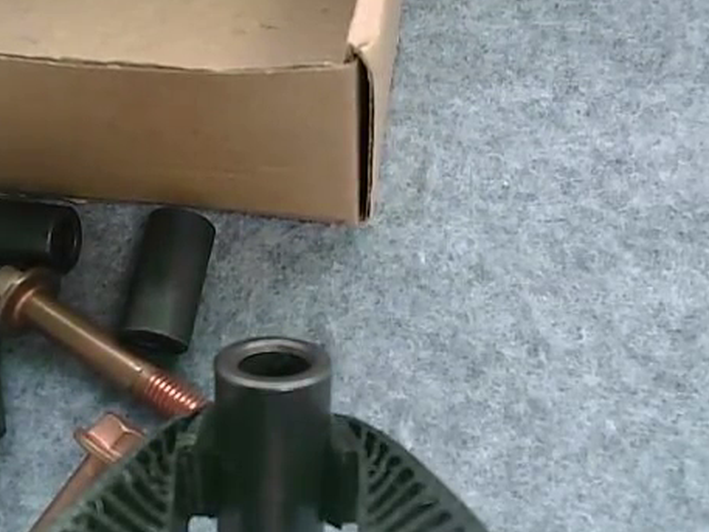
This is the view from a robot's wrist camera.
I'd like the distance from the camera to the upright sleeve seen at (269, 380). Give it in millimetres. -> approximately 105mm
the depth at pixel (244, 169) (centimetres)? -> approximately 16.9cm
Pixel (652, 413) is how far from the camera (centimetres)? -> approximately 16.9cm
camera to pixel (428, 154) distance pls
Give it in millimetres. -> approximately 204mm
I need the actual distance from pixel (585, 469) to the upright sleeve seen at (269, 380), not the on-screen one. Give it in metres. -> approximately 0.094m
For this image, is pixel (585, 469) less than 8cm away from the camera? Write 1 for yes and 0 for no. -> 0
